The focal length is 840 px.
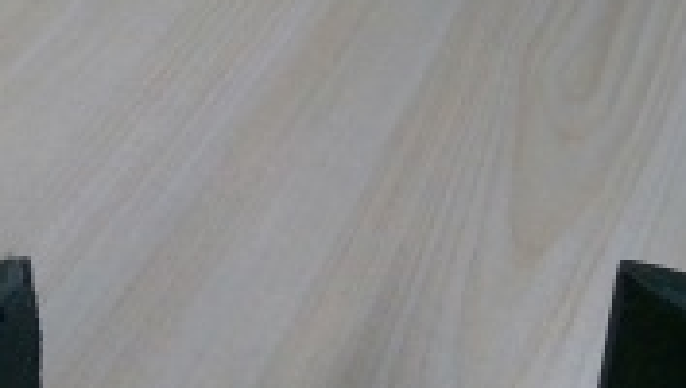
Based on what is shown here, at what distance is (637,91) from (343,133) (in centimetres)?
8.2

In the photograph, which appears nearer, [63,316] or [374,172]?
[63,316]

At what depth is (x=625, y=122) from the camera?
0.216m

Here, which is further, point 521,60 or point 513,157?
point 521,60

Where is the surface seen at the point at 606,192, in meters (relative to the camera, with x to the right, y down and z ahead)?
(0.059, 0.000, 0.201)

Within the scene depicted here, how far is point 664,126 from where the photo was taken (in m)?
0.218

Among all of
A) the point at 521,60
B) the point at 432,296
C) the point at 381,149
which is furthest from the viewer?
the point at 521,60

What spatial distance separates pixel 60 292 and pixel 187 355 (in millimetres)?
27

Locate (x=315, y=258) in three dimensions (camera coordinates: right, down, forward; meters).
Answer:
(-0.006, 0.013, 0.170)

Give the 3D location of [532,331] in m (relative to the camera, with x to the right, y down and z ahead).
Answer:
(0.037, 0.028, 0.172)

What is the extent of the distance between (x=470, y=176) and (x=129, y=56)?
82mm

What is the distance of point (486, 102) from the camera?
209 mm

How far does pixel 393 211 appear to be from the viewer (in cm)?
18.2

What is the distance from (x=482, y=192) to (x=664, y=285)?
0.326 feet

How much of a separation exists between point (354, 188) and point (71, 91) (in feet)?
0.214

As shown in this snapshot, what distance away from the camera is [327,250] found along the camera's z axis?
0.565 ft

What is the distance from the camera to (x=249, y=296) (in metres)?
0.161

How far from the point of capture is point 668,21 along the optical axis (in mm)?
245

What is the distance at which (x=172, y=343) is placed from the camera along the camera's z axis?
152mm

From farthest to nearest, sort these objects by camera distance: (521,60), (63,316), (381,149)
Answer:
1. (521,60)
2. (381,149)
3. (63,316)

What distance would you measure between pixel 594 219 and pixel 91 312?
11.2cm

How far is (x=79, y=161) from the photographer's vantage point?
17.0 cm

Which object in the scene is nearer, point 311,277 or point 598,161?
point 311,277
